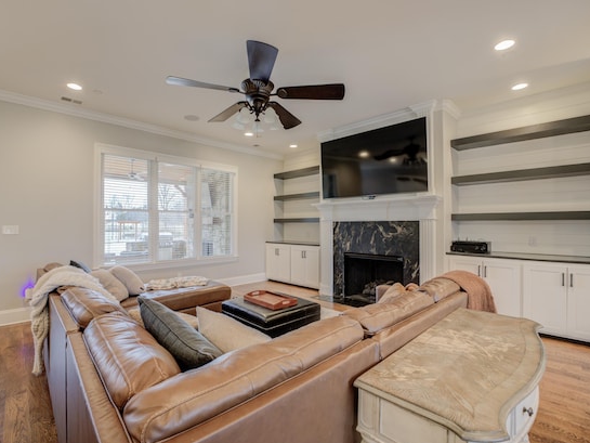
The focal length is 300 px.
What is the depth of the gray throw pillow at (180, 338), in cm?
121.7
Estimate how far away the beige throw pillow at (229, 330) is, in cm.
140.1
